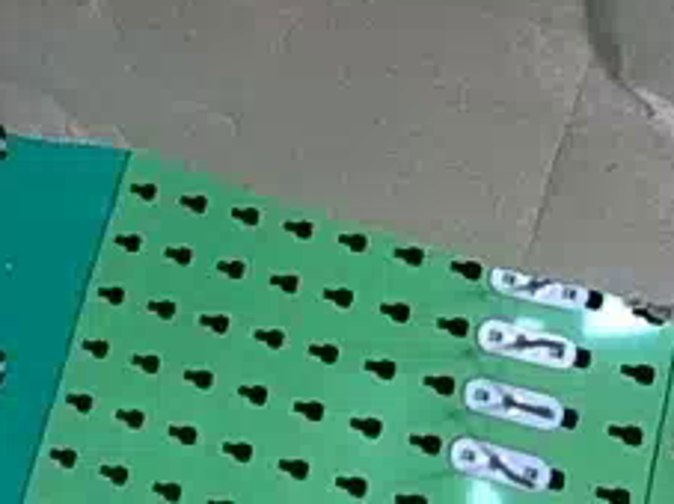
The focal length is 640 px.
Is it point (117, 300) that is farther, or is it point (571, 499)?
point (117, 300)

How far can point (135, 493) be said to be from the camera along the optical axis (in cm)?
53.5

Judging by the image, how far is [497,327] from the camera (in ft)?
1.808

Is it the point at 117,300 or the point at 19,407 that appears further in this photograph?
the point at 117,300

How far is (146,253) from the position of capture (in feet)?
1.881

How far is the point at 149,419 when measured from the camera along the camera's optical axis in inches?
21.47

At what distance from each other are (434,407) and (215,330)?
0.198 m

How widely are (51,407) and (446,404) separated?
13.55 inches

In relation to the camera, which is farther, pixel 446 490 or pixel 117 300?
pixel 117 300

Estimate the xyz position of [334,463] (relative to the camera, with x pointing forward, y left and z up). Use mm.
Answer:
(534, 4, -176)

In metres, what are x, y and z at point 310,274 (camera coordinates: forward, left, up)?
(0.565, 0.025, -0.020)

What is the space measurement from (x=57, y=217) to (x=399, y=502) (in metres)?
0.400

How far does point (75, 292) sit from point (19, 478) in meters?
0.169

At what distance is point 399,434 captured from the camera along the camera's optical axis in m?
0.537

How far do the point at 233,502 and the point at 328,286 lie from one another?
0.200 metres

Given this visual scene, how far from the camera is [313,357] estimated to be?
0.551 meters

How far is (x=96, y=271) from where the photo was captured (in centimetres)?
57.3

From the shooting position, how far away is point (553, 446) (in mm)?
531

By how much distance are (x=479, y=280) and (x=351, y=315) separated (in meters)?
0.112

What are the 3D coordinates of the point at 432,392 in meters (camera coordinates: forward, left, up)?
(0.542, -0.077, -0.117)

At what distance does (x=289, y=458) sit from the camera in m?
0.535
